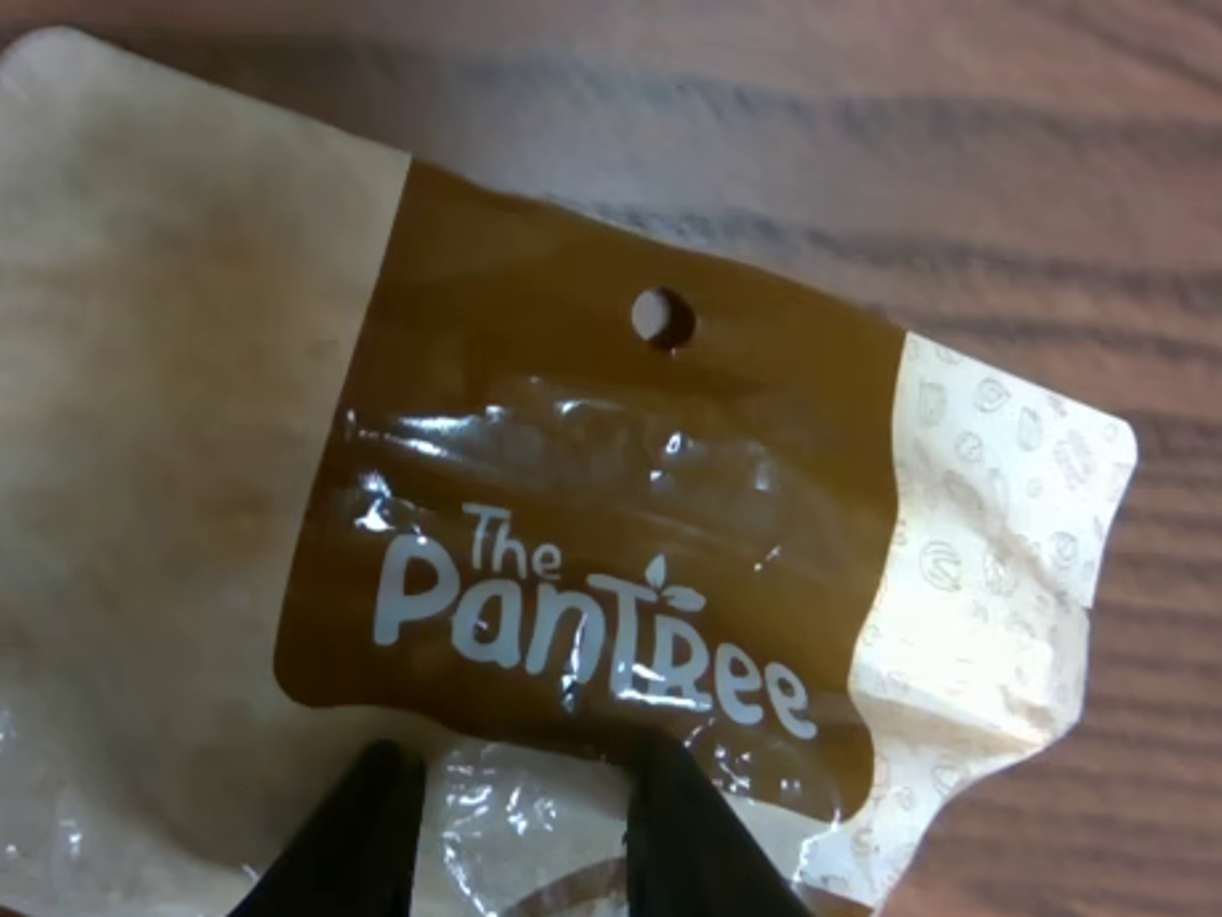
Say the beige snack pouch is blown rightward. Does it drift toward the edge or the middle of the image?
the middle
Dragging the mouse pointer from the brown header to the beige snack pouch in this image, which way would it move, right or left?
left
